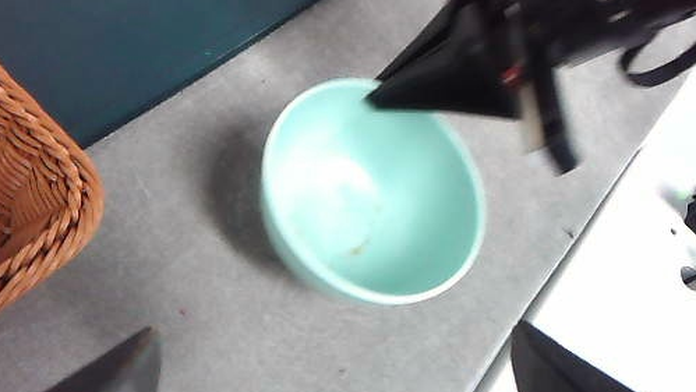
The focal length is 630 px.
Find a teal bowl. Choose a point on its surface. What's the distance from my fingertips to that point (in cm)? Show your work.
Where the fingertips would meet: at (343, 343), depth ~ 12.3 cm
Teal bowl: at (370, 198), depth ~ 39.4 cm
Ahead = object depth - fingertip depth = 39.4 - 12.3 = 27.1 cm
Right of the fingertips ~ 1.9 cm
Down from the fingertips ~ -2.5 cm
Total distance = sqrt(ahead**2 + right**2 + down**2) = sqrt(27.1**2 + 1.9**2 + (-2.5)**2) = 27.3 cm
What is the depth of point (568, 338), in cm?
41.9
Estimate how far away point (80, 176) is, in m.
0.279
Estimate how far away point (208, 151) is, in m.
0.378
